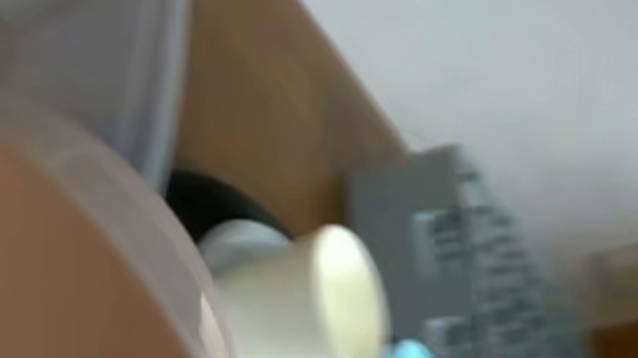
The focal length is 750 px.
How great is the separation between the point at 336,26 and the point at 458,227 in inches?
9.84

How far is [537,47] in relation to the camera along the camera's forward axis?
30.75 inches

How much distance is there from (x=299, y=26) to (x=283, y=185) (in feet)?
0.640

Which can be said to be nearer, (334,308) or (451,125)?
(334,308)

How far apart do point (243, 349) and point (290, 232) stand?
184 millimetres

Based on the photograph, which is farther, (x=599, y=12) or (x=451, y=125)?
(x=451, y=125)

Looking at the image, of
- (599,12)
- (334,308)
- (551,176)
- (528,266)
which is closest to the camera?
(334,308)

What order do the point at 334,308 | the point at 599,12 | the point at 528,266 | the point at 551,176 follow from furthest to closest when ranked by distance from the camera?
the point at 551,176 > the point at 528,266 > the point at 599,12 > the point at 334,308

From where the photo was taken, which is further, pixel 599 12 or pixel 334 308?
pixel 599 12

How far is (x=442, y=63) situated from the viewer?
2.616ft

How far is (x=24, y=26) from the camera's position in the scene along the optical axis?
352 millimetres

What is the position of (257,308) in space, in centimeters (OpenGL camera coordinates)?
(-3.2, -6.5, -37.6)

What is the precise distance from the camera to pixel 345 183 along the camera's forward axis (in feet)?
2.267

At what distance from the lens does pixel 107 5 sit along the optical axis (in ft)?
1.055

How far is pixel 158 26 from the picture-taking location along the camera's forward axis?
30.1 centimetres

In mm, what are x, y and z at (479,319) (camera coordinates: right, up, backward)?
(120, -107, -580)

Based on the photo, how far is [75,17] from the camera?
33.2cm

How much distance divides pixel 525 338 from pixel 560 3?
0.323 m

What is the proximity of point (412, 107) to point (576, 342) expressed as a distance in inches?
14.77

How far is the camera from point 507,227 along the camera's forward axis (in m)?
0.795

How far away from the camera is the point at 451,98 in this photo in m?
0.839

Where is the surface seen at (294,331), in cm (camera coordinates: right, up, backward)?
(-1.3, -7.4, -36.6)

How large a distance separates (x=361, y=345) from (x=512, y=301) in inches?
14.82
